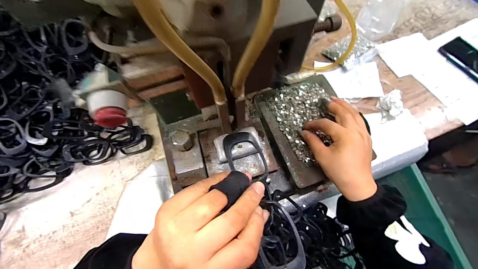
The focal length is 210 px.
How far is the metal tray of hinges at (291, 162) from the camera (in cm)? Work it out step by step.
Edge pixels: (303, 79), (302, 188)
True size ≈ 20.4 cm
Size in the image = √((303 - 302)² + (188 - 79)²) = 109 px
Distance = focal length · true size / size in the image = 210 · 20.4 / 109 = 39.3 cm
